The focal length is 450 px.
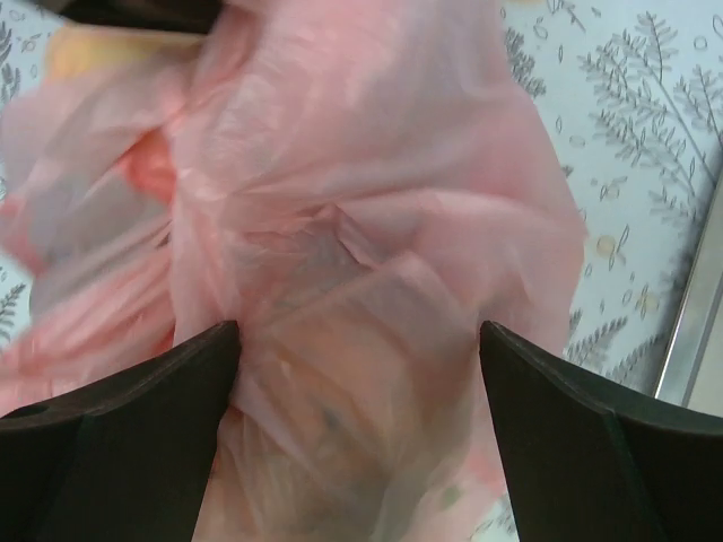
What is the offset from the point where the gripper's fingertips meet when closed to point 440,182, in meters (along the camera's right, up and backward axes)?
(0.028, 0.051, -0.003)

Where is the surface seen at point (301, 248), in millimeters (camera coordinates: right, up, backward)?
(-19, 9, -142)

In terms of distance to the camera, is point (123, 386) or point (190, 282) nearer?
point (123, 386)

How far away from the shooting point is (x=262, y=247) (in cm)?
14.1

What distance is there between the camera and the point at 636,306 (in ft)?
0.69

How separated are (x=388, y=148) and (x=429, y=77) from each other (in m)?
0.03

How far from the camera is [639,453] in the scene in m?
0.06

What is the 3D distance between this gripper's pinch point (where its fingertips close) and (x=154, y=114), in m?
0.11

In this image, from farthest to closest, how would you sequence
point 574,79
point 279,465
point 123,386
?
point 574,79, point 279,465, point 123,386

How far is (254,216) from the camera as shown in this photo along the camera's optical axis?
14.1 centimetres

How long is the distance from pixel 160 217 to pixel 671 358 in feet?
0.75

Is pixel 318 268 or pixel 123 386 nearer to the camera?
pixel 123 386

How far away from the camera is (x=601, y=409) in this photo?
0.251 feet

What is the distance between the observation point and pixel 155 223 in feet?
0.52

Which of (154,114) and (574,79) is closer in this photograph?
(154,114)

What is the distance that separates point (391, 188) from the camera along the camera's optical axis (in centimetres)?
14.7

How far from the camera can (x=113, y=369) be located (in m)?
0.15

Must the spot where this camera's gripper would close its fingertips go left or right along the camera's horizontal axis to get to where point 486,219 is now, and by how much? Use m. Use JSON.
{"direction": "right", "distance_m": 0.043}

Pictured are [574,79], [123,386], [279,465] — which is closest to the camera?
[123,386]

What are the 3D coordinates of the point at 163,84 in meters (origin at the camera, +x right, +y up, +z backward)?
(-0.072, 0.070, -0.160)

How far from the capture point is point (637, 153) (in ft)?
0.70

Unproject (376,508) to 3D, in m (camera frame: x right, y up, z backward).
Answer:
(0.005, -0.074, -0.140)

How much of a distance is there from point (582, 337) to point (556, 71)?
133 mm

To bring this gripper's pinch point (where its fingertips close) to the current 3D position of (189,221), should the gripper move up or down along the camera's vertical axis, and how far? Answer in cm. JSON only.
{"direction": "up", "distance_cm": 3.7}

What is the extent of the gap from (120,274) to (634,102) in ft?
0.79

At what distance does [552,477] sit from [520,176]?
10.7 centimetres

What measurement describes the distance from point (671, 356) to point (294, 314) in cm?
17.9
